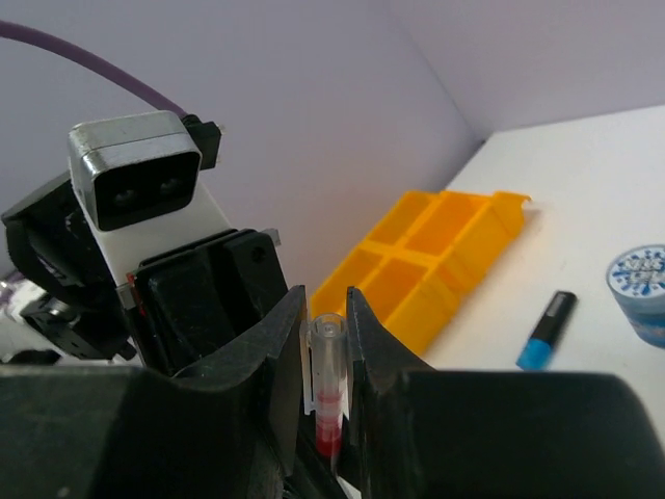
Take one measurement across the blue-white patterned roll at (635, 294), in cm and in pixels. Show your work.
Physical span ~ 7.6 cm
Edges: (635, 247), (635, 331)
Apparent span = 331 - 247 = 84 px
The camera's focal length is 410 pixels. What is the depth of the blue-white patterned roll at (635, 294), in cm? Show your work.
Distance from the camera = focal length * physical span / apparent span = 410 * 7.6 / 84 = 37.1 cm
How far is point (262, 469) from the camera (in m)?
0.069
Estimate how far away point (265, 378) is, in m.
0.072
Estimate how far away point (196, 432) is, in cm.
4.5
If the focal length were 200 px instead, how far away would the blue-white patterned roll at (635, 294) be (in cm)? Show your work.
Distance from the camera = focal length * physical span / apparent span = 200 * 7.6 / 84 = 18.1 cm
